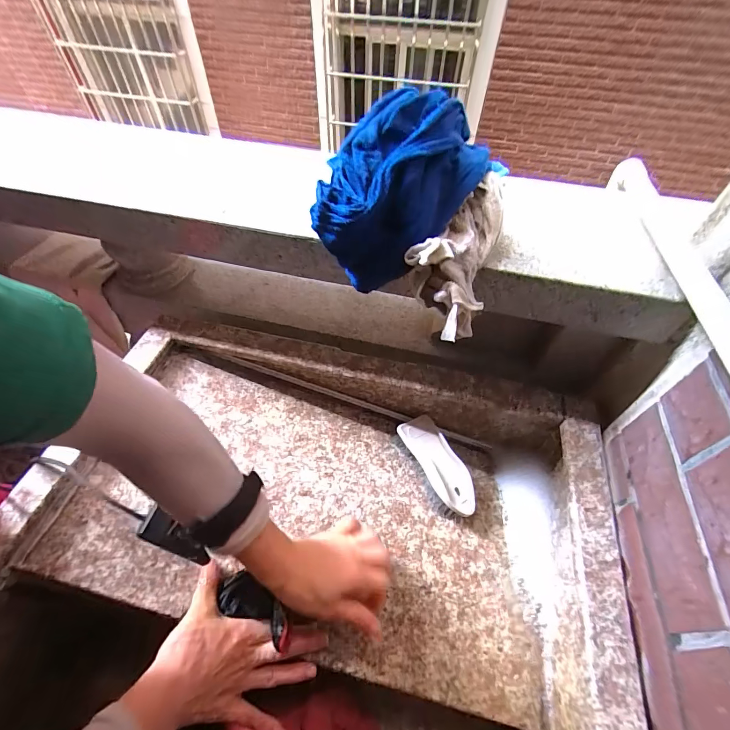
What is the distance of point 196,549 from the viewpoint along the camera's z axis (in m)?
0.326

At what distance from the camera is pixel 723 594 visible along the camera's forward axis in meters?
0.252

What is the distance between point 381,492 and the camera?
480 mm

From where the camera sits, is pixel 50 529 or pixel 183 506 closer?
pixel 183 506

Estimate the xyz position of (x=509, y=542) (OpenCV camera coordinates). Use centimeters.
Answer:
(18.9, 23.2, 48.3)

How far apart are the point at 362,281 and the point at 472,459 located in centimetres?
33.0

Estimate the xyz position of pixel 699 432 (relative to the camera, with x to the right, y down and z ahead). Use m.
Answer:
(0.267, 0.054, 0.294)

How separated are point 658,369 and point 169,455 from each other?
1.521 feet

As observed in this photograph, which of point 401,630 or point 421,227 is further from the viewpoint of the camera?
point 401,630

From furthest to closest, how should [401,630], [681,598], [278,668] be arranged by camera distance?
1. [401,630]
2. [278,668]
3. [681,598]

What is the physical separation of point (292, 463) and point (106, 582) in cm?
21.6

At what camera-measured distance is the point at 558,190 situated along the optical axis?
1.540ft

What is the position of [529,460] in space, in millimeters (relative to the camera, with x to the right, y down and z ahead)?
(230, 134, 515)

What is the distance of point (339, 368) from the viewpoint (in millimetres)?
481

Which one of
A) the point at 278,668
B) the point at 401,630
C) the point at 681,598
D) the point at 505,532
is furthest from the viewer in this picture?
the point at 505,532

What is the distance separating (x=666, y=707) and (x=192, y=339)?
593 mm

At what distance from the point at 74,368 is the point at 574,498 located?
1.447ft

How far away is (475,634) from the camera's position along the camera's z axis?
413 mm

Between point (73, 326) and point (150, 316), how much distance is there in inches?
18.10

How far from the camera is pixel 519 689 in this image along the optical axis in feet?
1.287

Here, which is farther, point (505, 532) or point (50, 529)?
point (505, 532)

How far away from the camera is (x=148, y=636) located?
1.375ft

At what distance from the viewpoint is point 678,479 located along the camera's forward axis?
310mm
